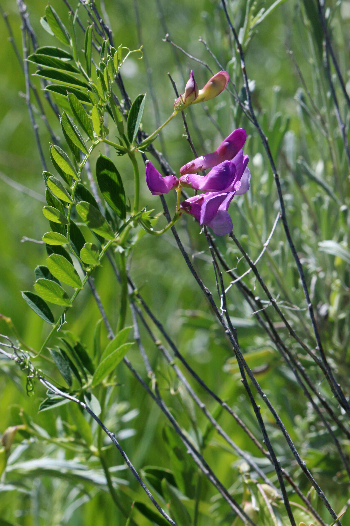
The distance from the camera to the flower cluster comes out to 21.0 cm.
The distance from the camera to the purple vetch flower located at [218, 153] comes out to 22.2 cm.
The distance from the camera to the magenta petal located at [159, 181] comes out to 21.3 cm.
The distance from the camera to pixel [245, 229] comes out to 33.3 cm.
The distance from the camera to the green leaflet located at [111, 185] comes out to 23.0 cm.
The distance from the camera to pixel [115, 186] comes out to 23.0 cm.
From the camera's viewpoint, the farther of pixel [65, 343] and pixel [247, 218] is pixel [247, 218].
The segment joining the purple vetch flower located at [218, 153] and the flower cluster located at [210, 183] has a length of 1.7 cm.
